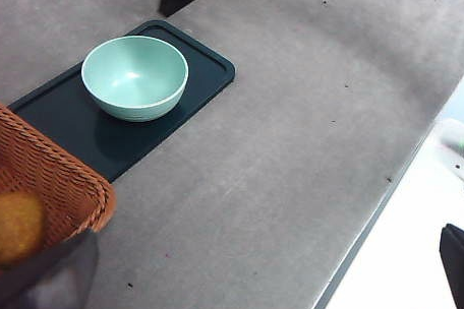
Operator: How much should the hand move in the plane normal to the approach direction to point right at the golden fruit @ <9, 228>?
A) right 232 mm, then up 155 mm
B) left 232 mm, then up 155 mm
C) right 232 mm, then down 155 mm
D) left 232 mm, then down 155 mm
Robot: D
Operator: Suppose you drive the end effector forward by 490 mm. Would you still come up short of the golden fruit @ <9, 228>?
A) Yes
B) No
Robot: B
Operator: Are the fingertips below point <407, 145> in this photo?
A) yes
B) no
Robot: A
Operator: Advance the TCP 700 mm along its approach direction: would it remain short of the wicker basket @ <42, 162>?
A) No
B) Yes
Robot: A
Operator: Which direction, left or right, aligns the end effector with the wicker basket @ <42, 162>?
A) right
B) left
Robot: B
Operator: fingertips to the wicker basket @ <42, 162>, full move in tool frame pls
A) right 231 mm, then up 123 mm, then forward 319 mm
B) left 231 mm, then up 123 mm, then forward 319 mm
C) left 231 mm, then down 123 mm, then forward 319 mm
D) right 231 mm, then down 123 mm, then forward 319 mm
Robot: C
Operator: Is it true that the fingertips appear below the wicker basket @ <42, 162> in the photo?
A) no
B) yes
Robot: B
